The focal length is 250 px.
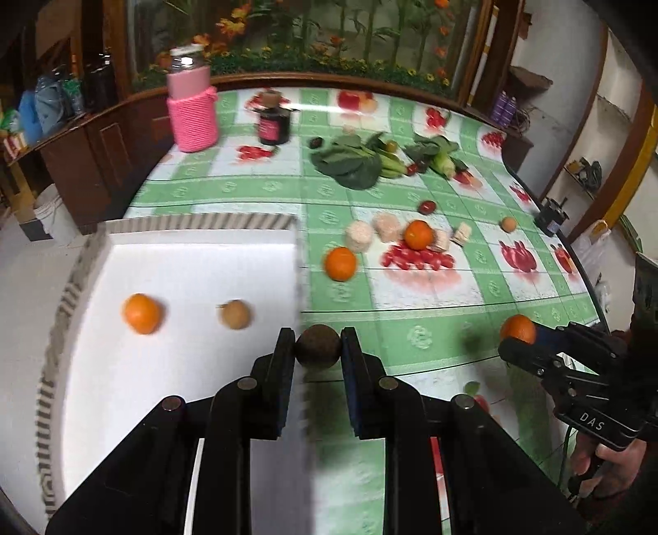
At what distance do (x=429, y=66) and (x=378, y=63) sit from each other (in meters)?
0.294

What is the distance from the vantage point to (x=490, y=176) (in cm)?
44.5

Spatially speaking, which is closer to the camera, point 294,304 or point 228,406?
point 228,406

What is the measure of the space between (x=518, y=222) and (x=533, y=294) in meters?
0.175

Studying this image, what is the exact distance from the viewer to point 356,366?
8.8cm

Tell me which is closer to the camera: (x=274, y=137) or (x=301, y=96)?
(x=274, y=137)

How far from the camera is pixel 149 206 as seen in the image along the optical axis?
0.895ft

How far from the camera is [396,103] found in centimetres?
45.2

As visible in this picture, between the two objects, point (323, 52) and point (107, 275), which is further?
point (323, 52)

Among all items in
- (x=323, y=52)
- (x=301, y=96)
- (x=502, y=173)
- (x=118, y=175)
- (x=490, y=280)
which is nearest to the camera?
(x=490, y=280)

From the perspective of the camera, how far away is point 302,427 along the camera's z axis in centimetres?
14.9

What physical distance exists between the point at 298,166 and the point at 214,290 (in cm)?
22.5

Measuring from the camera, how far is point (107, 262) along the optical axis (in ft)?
0.693

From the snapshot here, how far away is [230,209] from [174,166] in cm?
16.3

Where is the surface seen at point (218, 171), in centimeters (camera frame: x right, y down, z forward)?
(-14.1, -14.1, 32.5)

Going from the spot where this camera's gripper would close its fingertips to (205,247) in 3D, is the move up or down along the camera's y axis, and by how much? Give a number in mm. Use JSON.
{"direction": "up", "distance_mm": 57}

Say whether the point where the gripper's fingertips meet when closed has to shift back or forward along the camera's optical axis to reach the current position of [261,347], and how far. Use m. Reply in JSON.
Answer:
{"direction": "forward", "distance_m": 0.055}

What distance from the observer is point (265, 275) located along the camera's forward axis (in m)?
0.226

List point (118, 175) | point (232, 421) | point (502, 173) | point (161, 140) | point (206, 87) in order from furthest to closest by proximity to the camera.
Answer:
point (118, 175) → point (502, 173) → point (161, 140) → point (206, 87) → point (232, 421)

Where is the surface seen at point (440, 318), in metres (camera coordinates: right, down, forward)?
(0.119, 0.047, 0.220)

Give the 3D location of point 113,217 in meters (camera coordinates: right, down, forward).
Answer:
(-0.266, -0.069, 0.249)

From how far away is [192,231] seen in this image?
0.229 metres

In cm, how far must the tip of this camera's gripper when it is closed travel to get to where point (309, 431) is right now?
8.1

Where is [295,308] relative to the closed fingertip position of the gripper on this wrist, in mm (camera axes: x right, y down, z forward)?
(-17, -3, 78)

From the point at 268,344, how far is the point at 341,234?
0.467 feet

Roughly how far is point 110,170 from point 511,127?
237.3cm

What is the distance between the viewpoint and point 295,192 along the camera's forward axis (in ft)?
1.010
